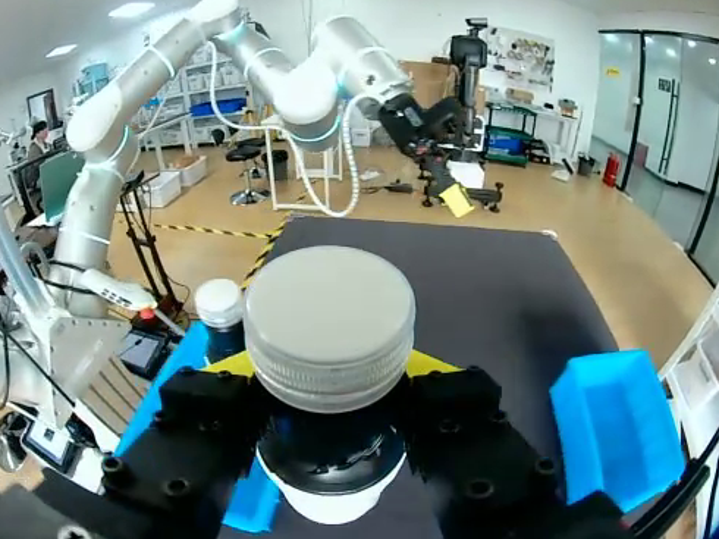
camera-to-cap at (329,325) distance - 7.0 cm
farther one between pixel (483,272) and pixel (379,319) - pixel (483,272)
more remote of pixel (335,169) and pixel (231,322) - pixel (335,169)
